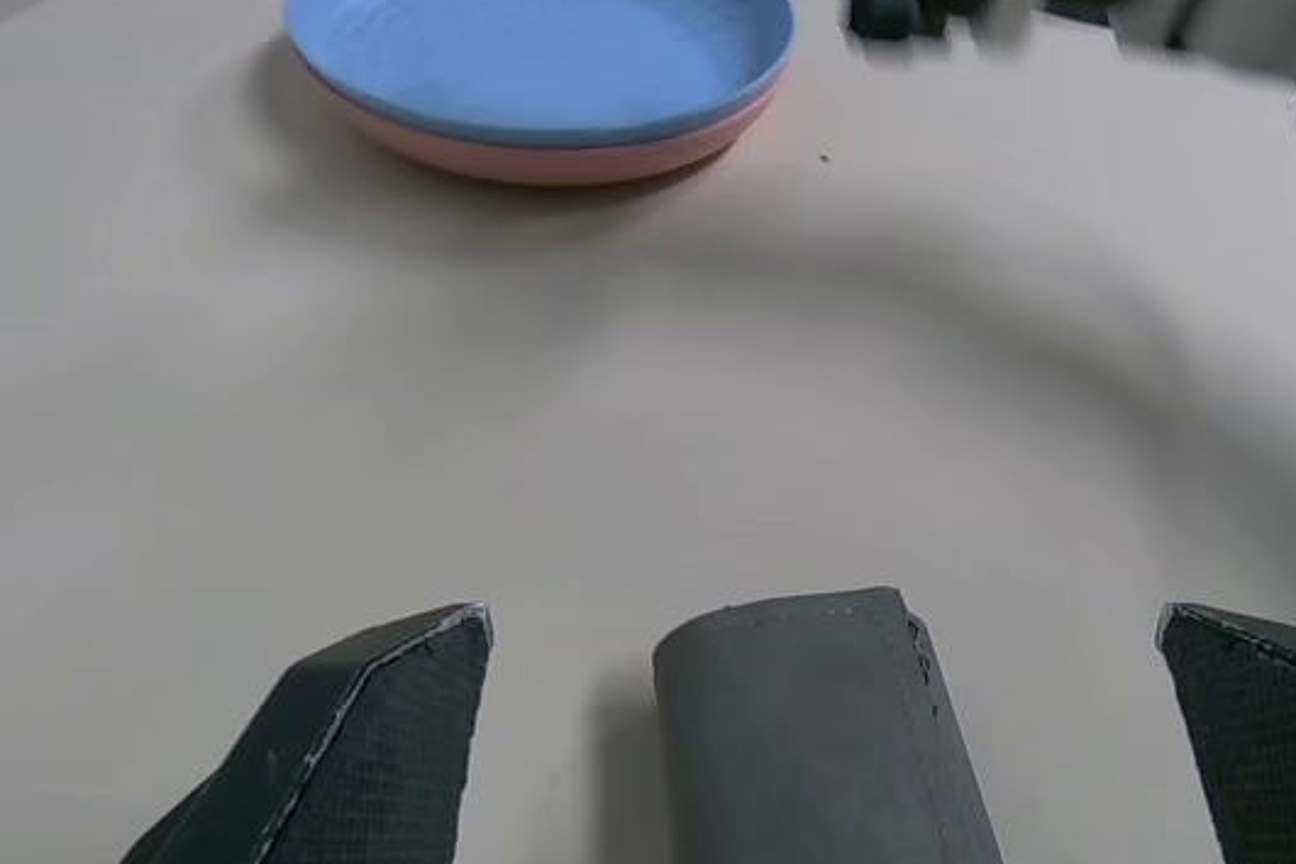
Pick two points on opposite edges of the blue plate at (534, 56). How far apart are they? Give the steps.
Physical size ≈ 17.7 cm
Opposite edges: (303, 56), (784, 56)
Apparent size = 784 - 303 = 481 px
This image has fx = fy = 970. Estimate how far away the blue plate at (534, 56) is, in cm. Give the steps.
Depth = focal length * physical size / apparent size = 970 * 17.7 / 481 = 35.7 cm
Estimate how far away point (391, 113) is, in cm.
31.2
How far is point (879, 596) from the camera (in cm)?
20.2
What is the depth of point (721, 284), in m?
0.318
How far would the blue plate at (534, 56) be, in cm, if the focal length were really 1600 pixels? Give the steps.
Depth = focal length * physical size / apparent size = 1600 * 17.7 / 481 = 58.9 cm
